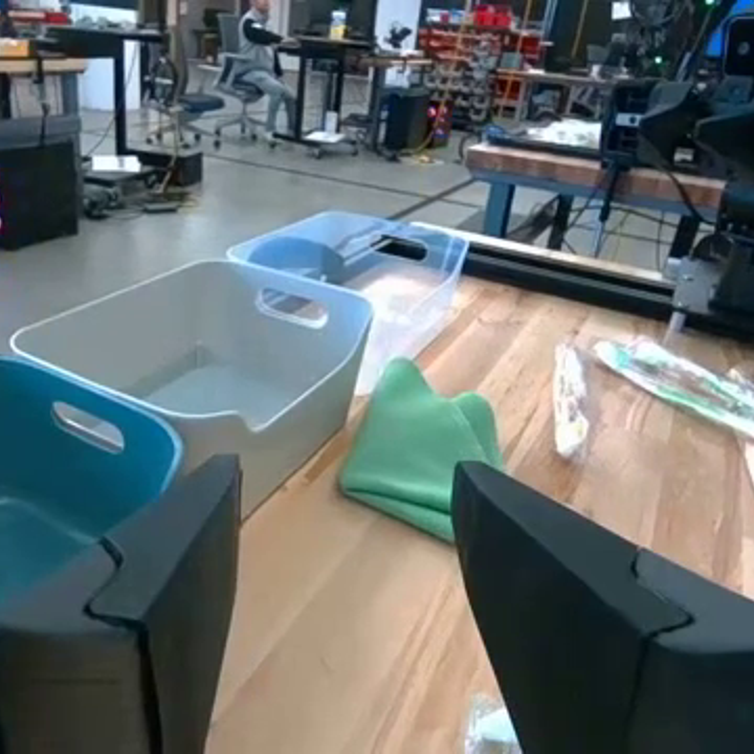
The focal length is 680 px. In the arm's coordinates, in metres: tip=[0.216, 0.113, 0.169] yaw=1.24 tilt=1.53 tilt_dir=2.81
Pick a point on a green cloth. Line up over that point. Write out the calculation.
Green cloth: at (426, 430)
Spot straight below the gripper: below the image
Error right in the image ≈ 0.083 m
Error up in the image ≈ 0.283 m
Image right, in the arm's axes = (cos(yaw), sin(yaw)) = (cos(1.24), sin(1.24)) = (0.325, 0.946)
Image up, in the arm's axes = (-sin(yaw), cos(yaw)) = (-0.946, 0.325)
Move = error right * image right + error up * image up = 0.083 * (0.325, 0.946) + 0.283 * (-0.946, 0.325) = (-0.241, 0.170) m
Target = tip + move = (0.216, 0.113) + (-0.241, 0.170) = (-0.025, 0.283) m
Distance to move = sqrt((-0.241)^2 + 0.170^2) = 0.295 m
Already lined up (within 0.02 m)? 0.295 >= 0.02, so no
